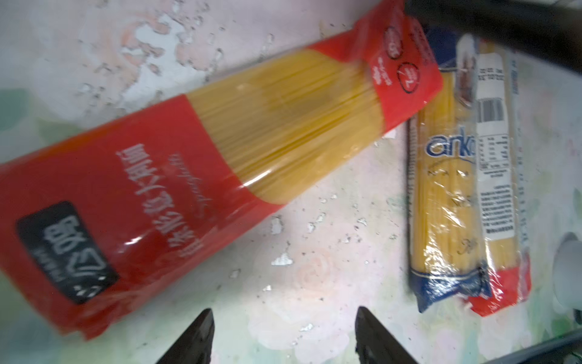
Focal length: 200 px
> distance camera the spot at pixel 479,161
I'd estimate 19.0 centimeters.
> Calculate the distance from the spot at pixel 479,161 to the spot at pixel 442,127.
Somewhere around 6.4 centimeters.
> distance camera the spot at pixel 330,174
Depth: 16.3 centimeters.
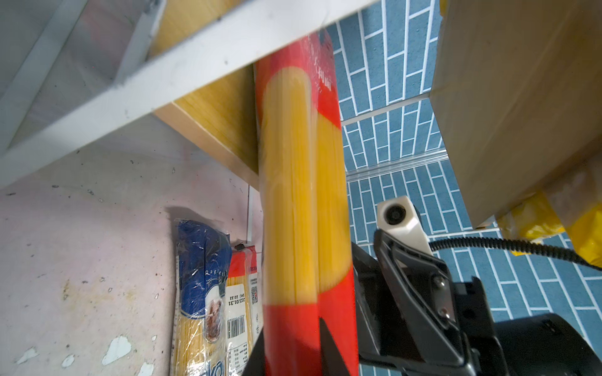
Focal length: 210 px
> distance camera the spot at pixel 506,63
I'd estimate 16.7 centimeters.
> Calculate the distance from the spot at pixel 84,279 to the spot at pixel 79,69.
Somewhere around 17.1 centimeters.
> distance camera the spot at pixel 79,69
Depth: 18.7 centimeters.
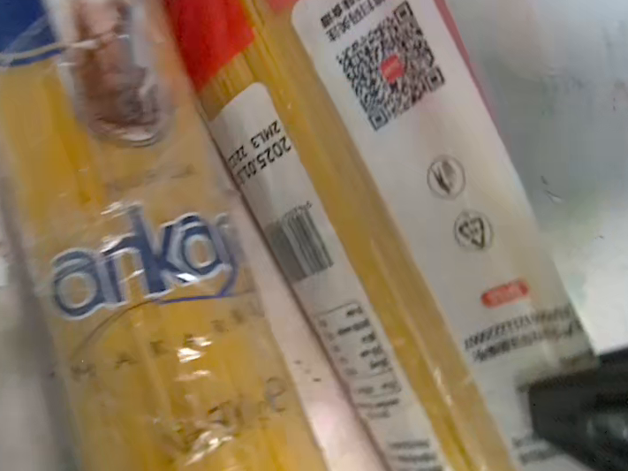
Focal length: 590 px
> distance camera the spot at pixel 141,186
I'd estimate 14.9 centimeters.
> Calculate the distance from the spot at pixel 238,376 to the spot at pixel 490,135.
Somewhere around 8.8 centimeters.
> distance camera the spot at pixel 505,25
Depth: 32.6 centimeters.
